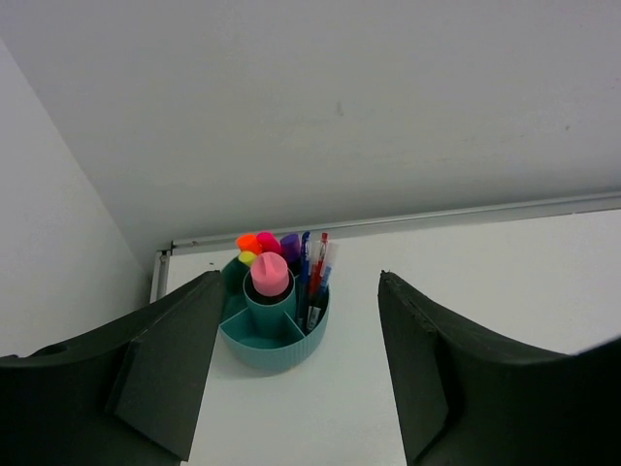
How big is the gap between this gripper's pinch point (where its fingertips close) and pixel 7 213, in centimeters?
38.4

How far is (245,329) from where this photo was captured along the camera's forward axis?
480 mm

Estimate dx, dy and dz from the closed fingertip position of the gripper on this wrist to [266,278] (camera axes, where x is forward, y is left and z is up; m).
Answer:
(0.268, 0.046, -0.031)

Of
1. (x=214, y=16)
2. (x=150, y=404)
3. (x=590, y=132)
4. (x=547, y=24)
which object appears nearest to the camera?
(x=150, y=404)

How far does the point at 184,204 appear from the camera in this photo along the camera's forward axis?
635 mm

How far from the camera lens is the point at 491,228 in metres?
0.668

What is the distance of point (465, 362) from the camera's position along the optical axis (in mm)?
65

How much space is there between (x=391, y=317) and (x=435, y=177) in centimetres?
59.5

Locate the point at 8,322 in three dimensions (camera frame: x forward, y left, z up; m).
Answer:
(0.362, 0.295, -0.086)

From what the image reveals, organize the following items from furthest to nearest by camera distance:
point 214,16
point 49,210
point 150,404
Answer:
point 49,210 > point 214,16 > point 150,404

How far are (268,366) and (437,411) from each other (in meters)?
0.419

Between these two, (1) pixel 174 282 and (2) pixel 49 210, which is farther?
(1) pixel 174 282

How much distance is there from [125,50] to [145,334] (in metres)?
0.460

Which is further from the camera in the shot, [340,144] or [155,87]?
[340,144]

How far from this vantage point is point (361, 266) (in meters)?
0.615

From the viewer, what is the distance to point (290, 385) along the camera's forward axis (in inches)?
19.50

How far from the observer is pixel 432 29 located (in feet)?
1.544

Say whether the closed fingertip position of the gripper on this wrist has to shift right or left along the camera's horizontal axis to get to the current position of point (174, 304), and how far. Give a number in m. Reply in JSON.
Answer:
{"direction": "left", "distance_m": 0.032}

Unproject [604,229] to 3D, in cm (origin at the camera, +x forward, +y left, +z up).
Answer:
(66.9, -51.8, 0.6)

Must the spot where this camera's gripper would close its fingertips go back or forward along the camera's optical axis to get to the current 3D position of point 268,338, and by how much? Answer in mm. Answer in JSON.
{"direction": "forward", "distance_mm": 349}

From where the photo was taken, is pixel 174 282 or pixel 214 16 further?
pixel 174 282

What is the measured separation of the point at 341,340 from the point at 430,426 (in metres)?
0.464

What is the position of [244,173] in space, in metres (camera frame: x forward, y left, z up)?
(0.605, 0.112, 0.095)

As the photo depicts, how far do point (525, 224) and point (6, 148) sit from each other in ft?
2.481

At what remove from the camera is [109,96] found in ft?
1.559

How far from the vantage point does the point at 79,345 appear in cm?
7.9

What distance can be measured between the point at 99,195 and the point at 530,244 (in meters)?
0.714
